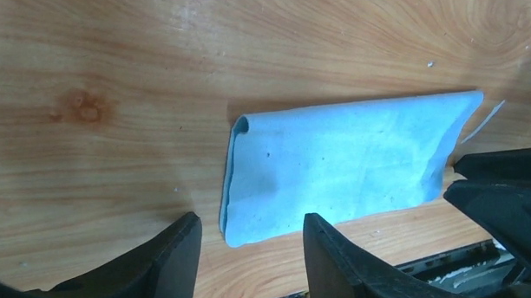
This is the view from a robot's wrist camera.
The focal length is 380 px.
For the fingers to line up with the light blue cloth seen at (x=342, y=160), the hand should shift 4.1 centimeters right.
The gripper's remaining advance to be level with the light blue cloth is 3.2 centimeters.
